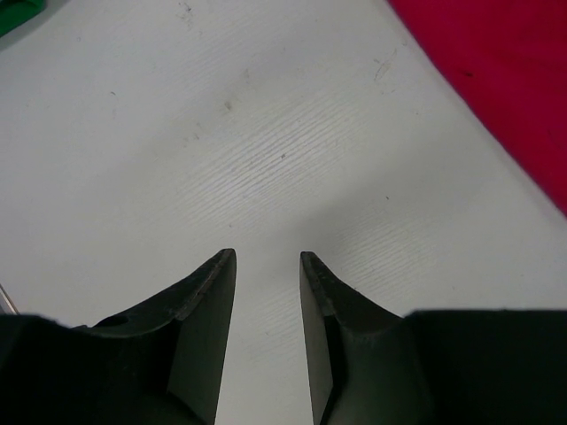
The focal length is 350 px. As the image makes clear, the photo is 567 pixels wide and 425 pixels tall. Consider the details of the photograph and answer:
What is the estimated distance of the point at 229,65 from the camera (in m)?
0.286

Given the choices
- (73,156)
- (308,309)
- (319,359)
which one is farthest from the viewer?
(73,156)

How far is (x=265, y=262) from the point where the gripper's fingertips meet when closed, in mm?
153

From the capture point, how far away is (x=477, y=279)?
28.6cm

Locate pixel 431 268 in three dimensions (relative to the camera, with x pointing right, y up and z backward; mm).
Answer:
(127, -42, -288)

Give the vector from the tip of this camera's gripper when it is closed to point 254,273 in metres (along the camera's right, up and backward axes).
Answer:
(-0.016, -0.031, -0.154)

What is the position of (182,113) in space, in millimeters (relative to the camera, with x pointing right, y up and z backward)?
(-83, 89, -294)

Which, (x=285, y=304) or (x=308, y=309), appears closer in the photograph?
(x=308, y=309)

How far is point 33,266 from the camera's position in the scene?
0.323 metres

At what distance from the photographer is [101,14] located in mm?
292

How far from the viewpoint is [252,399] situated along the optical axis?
0.317 m

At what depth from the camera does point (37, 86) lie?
0.303 metres

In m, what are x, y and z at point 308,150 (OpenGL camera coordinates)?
(0.024, 0.056, -0.288)

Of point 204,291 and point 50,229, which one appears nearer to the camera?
point 204,291

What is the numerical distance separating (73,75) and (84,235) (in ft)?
0.465

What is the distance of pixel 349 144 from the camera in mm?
284

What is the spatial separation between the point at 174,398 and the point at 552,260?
321 millimetres

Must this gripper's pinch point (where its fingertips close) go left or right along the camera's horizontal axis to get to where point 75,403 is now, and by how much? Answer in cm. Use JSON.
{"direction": "left", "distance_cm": 1.8}

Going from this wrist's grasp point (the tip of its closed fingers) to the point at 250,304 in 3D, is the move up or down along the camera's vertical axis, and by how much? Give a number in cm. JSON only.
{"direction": "down", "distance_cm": 5.9}

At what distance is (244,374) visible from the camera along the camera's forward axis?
1.033ft

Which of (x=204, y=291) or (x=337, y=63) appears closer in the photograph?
(x=204, y=291)

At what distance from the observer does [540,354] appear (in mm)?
33

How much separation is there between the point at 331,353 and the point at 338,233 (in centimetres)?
22.2

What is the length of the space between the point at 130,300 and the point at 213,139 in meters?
0.166

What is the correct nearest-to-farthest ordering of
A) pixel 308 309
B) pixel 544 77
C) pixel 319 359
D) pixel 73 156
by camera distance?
pixel 319 359, pixel 308 309, pixel 544 77, pixel 73 156

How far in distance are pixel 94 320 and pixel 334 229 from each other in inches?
9.41

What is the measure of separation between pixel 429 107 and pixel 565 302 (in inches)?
7.70
